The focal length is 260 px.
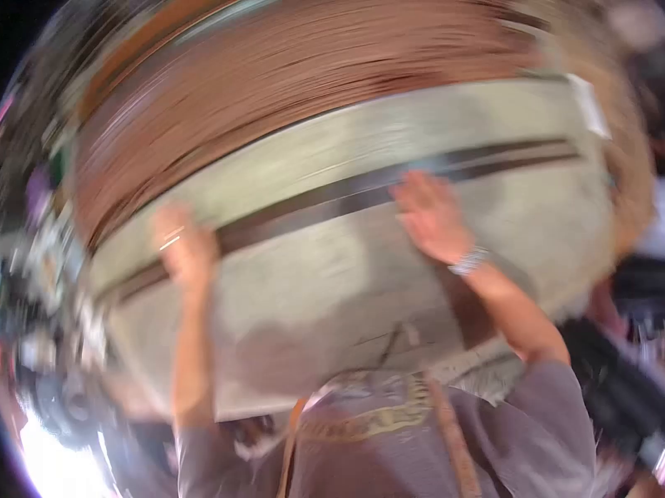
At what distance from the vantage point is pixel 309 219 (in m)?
0.466

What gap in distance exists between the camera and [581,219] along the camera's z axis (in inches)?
15.48

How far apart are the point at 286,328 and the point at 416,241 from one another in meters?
0.302

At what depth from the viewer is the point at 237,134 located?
0.418m

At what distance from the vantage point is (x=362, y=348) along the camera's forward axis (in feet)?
1.621

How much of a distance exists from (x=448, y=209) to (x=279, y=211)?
0.304 m

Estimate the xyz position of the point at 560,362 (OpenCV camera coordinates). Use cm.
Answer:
(30.4, 15.3, 21.4)

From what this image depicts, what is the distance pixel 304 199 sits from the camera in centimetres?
46.2

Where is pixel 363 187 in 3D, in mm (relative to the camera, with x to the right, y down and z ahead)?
(54, -112, 451)

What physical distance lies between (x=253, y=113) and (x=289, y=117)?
6.9cm

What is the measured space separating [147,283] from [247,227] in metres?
0.272

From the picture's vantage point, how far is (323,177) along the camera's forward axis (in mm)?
451

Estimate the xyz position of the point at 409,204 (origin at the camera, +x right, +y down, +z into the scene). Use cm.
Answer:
(12.9, -7.7, 41.6)

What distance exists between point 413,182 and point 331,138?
0.550ft

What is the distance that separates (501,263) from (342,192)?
1.121 feet

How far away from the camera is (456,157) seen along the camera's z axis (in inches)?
16.84

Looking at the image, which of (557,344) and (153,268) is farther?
(153,268)

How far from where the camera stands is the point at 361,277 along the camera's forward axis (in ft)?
1.516

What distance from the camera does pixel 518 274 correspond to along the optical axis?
42.8cm
